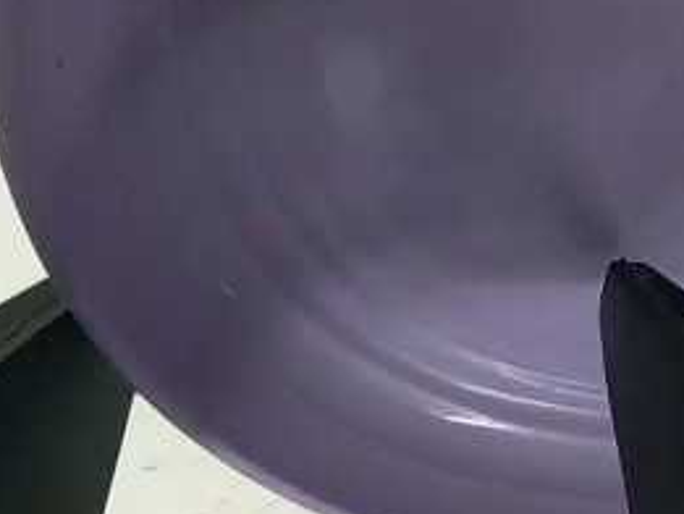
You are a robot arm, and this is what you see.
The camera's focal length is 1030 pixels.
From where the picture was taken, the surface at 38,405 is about 4 in away.
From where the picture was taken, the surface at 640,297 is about 5 in away.
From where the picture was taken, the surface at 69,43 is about 4 in away.
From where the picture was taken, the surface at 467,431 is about 6 in away.
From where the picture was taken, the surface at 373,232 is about 6 in away.
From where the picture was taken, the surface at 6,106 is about 4 in away.
